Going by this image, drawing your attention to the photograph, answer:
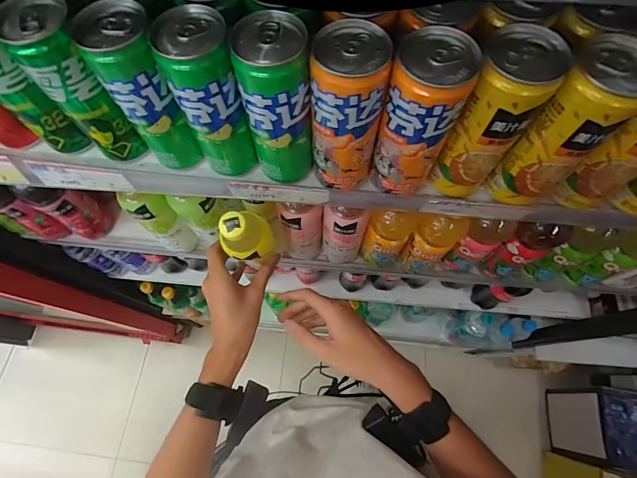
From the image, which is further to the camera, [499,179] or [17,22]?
[499,179]

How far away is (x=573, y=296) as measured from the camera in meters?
0.875

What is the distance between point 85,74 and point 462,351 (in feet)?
4.988

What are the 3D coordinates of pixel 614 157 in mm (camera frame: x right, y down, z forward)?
(234, -65, 281)

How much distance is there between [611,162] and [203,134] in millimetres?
338

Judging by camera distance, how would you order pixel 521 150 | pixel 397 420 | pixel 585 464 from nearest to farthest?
pixel 521 150 < pixel 397 420 < pixel 585 464

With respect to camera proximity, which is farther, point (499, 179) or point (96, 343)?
point (96, 343)

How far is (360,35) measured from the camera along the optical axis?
0.239 m

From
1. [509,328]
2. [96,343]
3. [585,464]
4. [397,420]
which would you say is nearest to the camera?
[397,420]

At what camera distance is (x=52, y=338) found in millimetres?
1596

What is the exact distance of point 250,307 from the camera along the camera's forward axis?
1.437ft

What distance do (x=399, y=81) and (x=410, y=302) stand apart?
0.702 metres

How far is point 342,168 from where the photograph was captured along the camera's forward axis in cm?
31.5

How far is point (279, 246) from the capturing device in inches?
21.77

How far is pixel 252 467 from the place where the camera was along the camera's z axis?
0.441 metres

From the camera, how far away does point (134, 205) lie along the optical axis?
1.452 feet

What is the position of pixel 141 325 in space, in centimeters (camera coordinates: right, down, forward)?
(-64.7, 31.5, 126.6)

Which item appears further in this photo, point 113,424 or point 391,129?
point 113,424

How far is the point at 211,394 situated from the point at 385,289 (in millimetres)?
528

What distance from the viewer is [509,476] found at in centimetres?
35.6

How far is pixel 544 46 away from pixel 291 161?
0.707 feet

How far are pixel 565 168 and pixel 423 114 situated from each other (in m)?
0.139

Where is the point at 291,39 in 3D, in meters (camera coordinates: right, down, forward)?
(-0.019, -0.137, 0.239)
